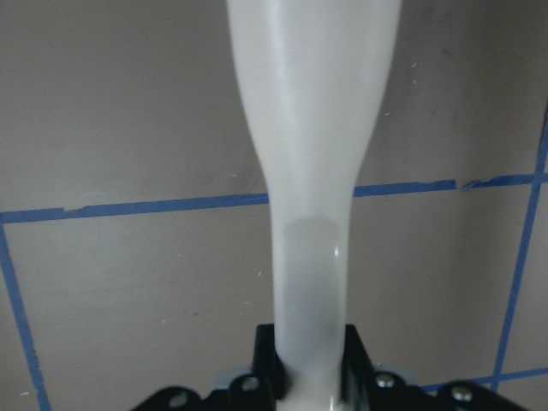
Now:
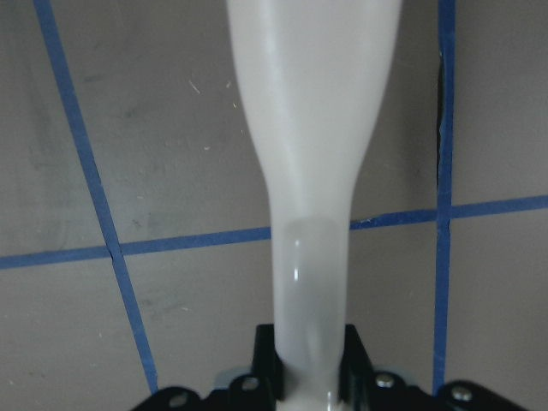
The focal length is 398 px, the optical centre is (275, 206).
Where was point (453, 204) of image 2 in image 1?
[545, 171]
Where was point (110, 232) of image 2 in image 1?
hidden
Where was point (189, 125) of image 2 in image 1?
hidden
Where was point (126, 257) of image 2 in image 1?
hidden
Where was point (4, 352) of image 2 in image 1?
[164, 290]
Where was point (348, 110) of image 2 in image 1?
moved
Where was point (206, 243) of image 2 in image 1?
[365, 194]
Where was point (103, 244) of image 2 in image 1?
hidden
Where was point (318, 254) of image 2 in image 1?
moved
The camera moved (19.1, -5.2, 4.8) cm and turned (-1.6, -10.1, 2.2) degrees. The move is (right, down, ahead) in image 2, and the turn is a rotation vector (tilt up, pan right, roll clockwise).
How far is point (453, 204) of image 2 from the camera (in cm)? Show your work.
Same point in image 1: (545, 171)
Lens distortion: small
With the camera's turn undone = (545, 171) rotated by (1.6, 10.1, -2.2) degrees = (662, 140)
Disparity in x = 662 − 453 = 209 px
Pixels from centre = 662 − 275 = 387 px
Depth = (focal length × move right − pixels from centre × move ahead) / disparity = (398 × 19.1 − 387 × 4.8) / 209 = (7601.8 − 1857.6) / 209 = 5744.2 / 209 = 27.5 cm
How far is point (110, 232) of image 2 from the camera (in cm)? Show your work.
Same point in image 1: hidden, so can't triangulate
Estimated depth ≈ 28.6 cm
